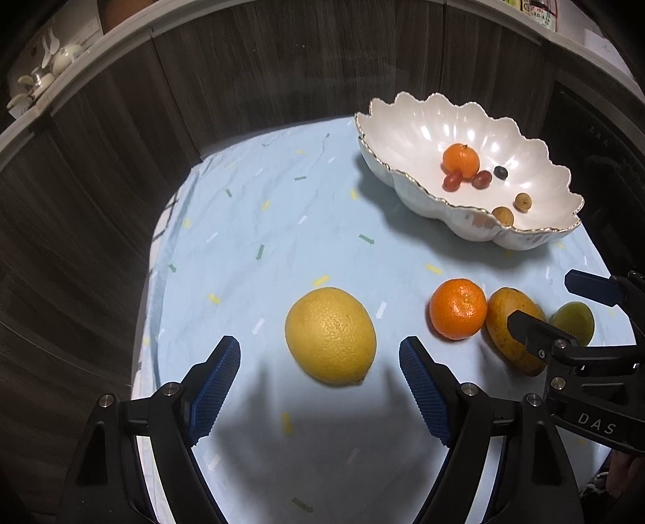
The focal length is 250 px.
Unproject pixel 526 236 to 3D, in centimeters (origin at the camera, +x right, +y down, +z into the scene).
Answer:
(15.9, -2.9, 14.0)

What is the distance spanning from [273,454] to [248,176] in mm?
299

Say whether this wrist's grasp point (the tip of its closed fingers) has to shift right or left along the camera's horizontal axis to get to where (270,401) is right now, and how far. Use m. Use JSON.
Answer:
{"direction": "left", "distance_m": 0.033}

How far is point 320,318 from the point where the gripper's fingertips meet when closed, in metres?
0.01

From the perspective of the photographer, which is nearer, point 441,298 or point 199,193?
point 441,298

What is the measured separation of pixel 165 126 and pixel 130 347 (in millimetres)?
634

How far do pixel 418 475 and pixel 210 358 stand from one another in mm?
150

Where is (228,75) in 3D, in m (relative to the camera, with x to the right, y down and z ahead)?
(-0.179, -0.390, 0.345)

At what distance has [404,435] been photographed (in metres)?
0.13

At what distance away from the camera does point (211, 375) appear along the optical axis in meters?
0.08

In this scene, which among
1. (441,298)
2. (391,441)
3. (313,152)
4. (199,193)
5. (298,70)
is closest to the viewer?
(391,441)

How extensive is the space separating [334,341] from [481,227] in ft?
0.44

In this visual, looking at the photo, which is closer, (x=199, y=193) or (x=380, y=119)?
(x=380, y=119)

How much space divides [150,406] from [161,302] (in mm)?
168

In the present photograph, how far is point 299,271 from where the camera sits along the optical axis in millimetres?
208

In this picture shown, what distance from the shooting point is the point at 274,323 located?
0.18 meters

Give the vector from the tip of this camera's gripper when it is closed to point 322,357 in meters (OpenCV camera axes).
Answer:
(0.002, 0.011, -0.001)

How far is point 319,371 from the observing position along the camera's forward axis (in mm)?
134

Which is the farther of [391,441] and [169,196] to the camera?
[169,196]

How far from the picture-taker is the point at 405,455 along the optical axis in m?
0.12

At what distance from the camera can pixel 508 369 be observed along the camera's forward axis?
0.14m

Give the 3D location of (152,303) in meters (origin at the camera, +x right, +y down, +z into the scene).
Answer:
(-0.158, 0.028, 0.195)

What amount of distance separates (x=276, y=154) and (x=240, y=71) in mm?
250

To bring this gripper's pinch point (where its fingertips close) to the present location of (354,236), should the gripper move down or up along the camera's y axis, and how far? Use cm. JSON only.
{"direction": "up", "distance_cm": 6.9}

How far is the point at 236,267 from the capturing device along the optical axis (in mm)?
214

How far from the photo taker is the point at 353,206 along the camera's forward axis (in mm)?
245

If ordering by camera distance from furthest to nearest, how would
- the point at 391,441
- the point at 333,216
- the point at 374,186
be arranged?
the point at 374,186, the point at 333,216, the point at 391,441
